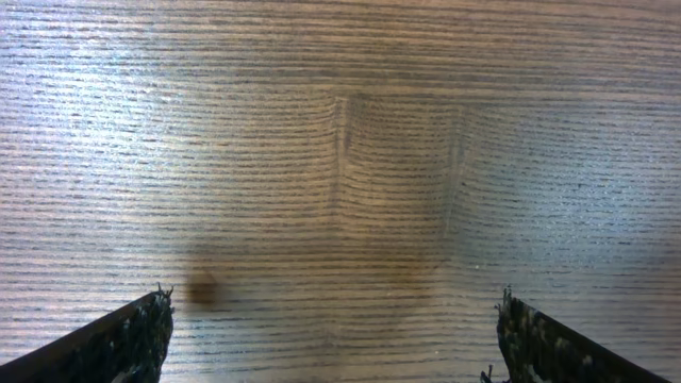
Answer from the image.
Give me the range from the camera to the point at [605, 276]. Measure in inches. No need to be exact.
5 in from the camera.
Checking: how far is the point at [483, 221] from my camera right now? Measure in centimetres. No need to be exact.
I'd say 11 cm.
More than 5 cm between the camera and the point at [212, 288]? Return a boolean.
true
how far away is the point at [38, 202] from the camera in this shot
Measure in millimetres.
Roughly 98 mm from the viewpoint.
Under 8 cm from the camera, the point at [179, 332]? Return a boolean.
false
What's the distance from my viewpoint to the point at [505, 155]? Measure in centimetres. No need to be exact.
The point at [505, 155] sits about 11 cm away.
